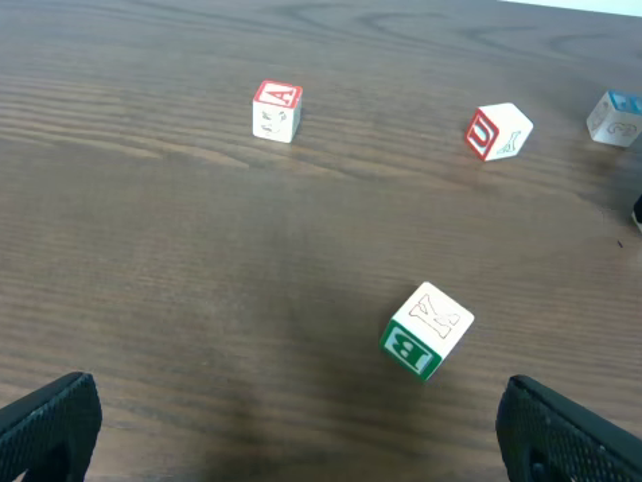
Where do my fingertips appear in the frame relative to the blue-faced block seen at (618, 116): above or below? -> below
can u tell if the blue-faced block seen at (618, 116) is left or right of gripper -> right
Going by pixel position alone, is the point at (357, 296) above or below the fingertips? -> above
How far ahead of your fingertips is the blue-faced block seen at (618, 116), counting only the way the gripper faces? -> ~28.1 centimeters
